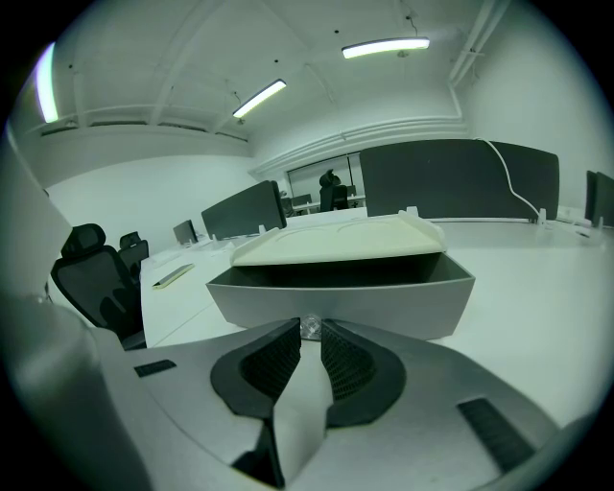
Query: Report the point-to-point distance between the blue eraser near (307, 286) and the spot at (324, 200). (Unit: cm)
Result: Not in frame
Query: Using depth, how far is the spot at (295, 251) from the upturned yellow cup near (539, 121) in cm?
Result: Not visible
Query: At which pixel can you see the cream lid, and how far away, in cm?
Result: (336, 245), 13.9 centimetres
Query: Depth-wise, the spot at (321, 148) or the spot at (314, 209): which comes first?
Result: spot at (321, 148)
